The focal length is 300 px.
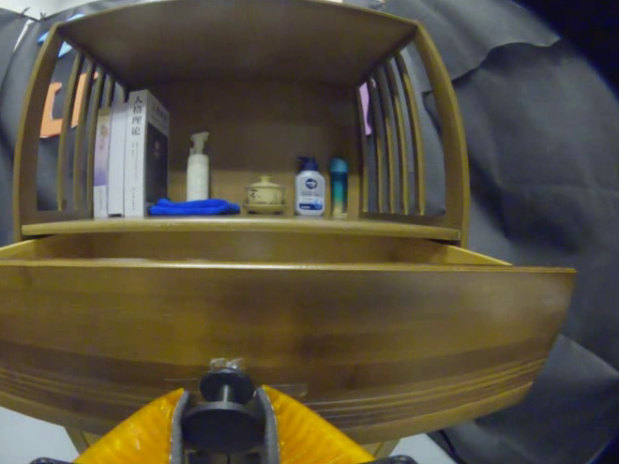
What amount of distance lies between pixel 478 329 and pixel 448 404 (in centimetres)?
7.2

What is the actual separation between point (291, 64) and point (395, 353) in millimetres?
629

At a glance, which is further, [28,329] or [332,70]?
[332,70]

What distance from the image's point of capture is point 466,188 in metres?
0.331

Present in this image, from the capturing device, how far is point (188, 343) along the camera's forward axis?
0.140 m

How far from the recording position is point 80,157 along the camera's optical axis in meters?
0.386

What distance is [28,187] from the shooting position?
24.7 cm

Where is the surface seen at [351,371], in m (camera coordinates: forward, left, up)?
(0.163, -0.030, -0.093)

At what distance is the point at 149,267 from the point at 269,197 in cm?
44.6

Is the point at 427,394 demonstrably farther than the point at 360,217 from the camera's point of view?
No

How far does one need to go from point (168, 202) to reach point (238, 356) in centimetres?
42.0

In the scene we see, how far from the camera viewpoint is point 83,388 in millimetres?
120

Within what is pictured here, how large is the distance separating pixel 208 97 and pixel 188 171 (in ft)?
0.727

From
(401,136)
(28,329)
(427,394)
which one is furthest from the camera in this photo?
(401,136)

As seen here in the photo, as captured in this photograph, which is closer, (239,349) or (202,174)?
(239,349)

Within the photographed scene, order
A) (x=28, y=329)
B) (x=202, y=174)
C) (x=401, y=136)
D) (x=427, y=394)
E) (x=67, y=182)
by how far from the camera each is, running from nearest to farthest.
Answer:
(x=28, y=329) → (x=427, y=394) → (x=67, y=182) → (x=401, y=136) → (x=202, y=174)

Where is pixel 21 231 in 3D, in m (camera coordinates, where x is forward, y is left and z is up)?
(0.235, 0.331, 0.018)

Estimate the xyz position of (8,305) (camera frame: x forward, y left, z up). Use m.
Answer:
(0.109, 0.180, -0.045)

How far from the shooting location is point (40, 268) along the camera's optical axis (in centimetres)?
11.7

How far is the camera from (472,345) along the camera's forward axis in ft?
0.612

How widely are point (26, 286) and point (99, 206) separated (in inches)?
15.26

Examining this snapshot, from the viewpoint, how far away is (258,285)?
148mm

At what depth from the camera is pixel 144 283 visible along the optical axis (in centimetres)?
13.4
